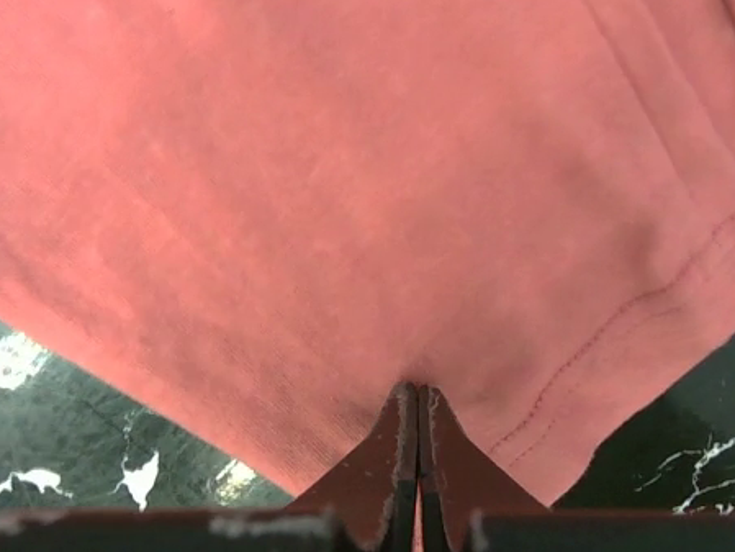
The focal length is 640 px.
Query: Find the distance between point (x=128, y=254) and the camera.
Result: 12.6 cm
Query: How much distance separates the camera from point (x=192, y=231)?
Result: 12.7 cm
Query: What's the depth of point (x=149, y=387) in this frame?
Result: 13.5 cm
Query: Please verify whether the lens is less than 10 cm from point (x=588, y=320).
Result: nope
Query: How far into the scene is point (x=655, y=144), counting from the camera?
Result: 13.7 cm
